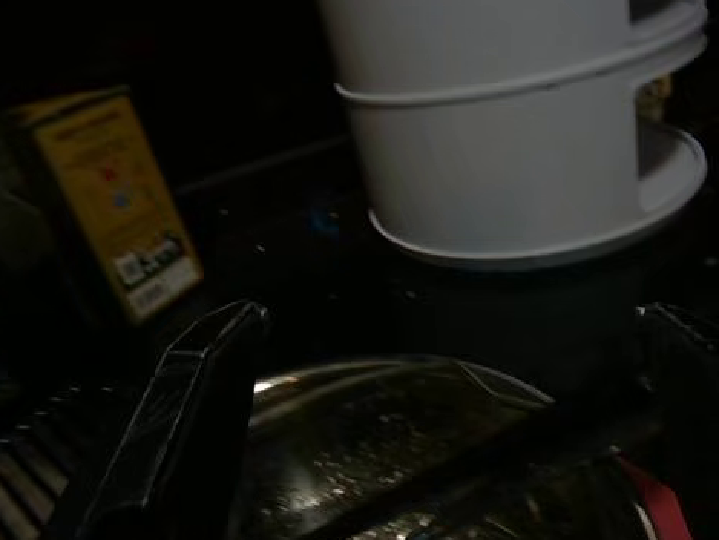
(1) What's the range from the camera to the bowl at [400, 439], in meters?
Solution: 0.222 m
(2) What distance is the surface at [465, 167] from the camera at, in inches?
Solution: 13.9 in
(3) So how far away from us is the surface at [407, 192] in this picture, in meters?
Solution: 0.389 m
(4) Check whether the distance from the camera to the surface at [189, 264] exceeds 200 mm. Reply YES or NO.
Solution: YES
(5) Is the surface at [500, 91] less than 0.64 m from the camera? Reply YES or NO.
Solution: YES
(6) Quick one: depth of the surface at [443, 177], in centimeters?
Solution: 36.3 cm
